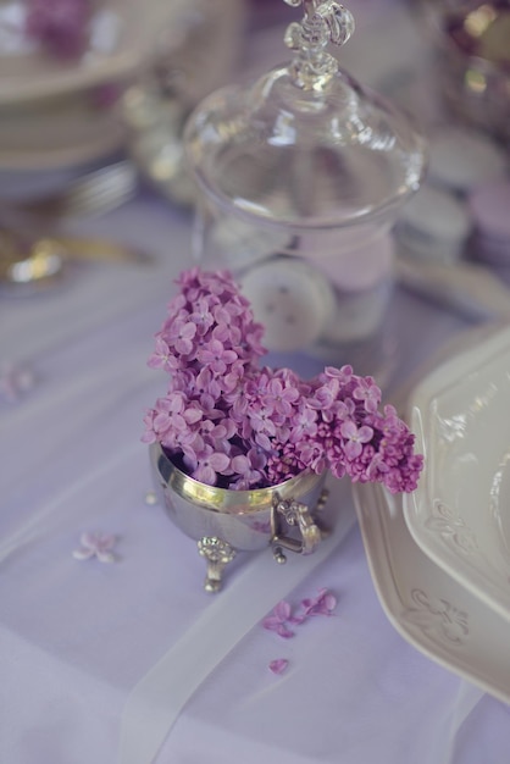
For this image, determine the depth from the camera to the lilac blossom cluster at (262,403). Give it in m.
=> 0.544m
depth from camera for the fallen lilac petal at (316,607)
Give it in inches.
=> 22.9in
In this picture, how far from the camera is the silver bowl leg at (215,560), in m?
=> 0.579m
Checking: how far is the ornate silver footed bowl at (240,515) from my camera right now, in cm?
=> 55.5cm
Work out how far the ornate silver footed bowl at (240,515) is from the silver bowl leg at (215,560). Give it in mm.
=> 35mm
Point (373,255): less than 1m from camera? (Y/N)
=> Y
